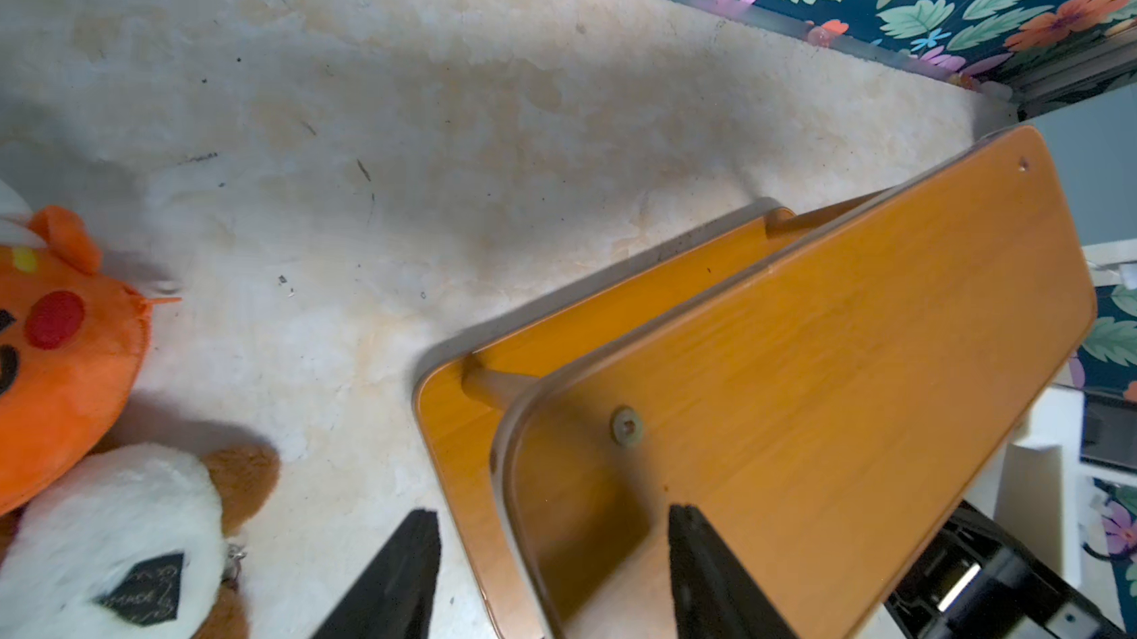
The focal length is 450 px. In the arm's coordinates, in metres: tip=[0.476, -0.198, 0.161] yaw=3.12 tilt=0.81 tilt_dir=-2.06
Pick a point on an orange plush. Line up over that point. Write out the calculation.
Orange plush: at (40, 328)
Spot straight below the gripper: (562, 529)
Error right in the picture ≈ -0.128 m
Error up in the picture ≈ 0.043 m
Picture right, in the arm's axes = (cos(yaw), sin(yaw)) = (cos(3.12), sin(3.12)) = (-1.000, 0.022)
Picture up, in the arm's axes = (-sin(yaw), cos(yaw)) = (-0.022, -1.000)
Move = error right * picture right + error up * picture up = -0.128 * (-1.000, 0.022) + 0.043 * (-0.022, -1.000) = (0.127, -0.046) m
New position = tip + move = (0.476, -0.198) + (0.127, -0.046) = (0.603, -0.244) m
Distance to move = sqrt(0.127^2 + (-0.046)^2) = 0.135 m
Lined up before the move (within 0.02 m)? 0.135 >= 0.02, so no
